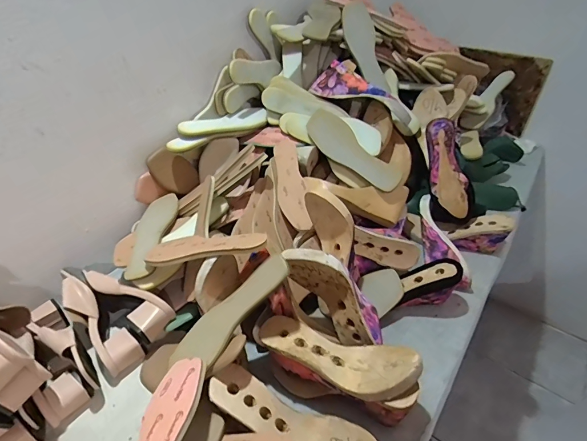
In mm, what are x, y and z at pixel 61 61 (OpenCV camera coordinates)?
(-377, -258, 593)

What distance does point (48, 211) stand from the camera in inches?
25.69

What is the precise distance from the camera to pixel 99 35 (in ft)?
2.063

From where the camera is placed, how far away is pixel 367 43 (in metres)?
0.864

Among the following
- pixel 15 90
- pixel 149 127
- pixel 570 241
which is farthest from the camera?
pixel 570 241

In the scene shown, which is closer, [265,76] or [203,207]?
[203,207]

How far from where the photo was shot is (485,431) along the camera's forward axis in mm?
1200

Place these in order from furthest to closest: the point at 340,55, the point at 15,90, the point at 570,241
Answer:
the point at 570,241, the point at 340,55, the point at 15,90

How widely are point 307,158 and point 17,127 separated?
20.25 inches

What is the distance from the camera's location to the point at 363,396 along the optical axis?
0.495 meters

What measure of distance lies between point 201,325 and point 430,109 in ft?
2.382

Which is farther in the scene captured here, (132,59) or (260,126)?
(260,126)

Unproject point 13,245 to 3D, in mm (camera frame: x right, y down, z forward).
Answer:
(-487, 43, 634)

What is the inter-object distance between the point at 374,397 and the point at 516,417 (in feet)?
3.510

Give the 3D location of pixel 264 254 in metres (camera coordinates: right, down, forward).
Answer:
(-0.050, 0.057, 0.617)

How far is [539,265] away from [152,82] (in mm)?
1284

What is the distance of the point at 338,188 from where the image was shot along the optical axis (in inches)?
29.41

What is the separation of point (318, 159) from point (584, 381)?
4.343 ft

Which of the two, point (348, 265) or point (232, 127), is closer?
point (348, 265)

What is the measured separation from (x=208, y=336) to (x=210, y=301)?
0.055 meters

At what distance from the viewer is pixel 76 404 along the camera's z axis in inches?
21.98

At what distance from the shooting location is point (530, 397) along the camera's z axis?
4.161ft

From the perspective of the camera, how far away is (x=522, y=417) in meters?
1.230
